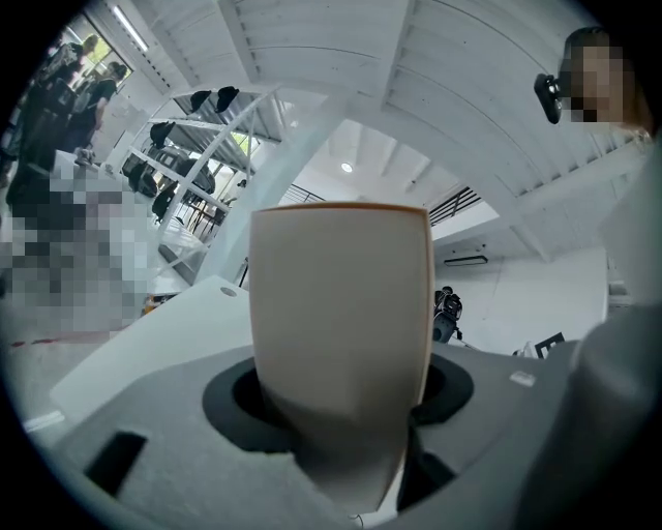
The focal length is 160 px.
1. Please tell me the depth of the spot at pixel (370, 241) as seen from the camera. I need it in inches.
It's 2.5 inches away.
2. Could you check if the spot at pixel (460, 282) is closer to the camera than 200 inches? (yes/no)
Yes
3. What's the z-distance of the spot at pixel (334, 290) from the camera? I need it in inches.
The spot at pixel (334, 290) sits about 2.5 inches away.
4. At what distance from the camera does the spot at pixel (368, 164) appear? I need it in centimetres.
655.2 centimetres from the camera.
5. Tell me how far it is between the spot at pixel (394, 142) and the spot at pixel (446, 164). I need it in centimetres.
I get 487.9 centimetres.
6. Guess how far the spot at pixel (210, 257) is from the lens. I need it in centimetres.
104.3 centimetres from the camera.
